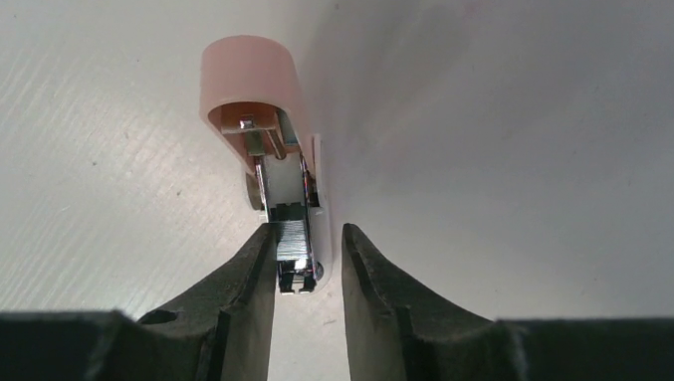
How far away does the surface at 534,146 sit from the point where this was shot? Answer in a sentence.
The surface at 534,146 has a depth from the camera of 15.6 cm.
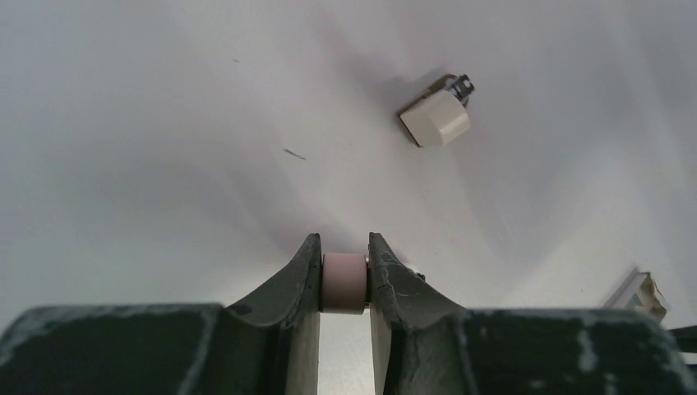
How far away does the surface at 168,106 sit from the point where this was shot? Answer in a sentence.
The surface at 168,106 has a depth from the camera of 17.3 cm.
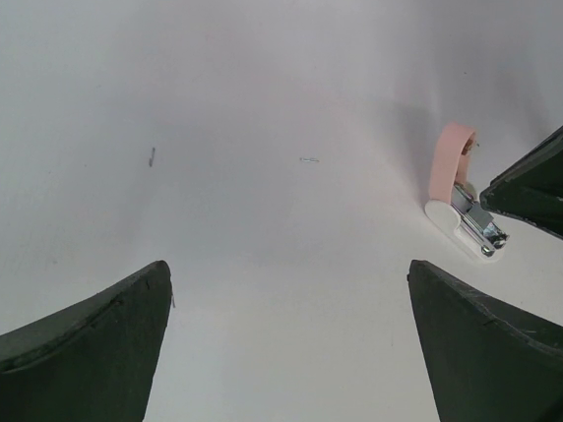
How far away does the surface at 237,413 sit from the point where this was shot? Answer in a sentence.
The surface at 237,413 has a depth from the camera of 23.2 cm.
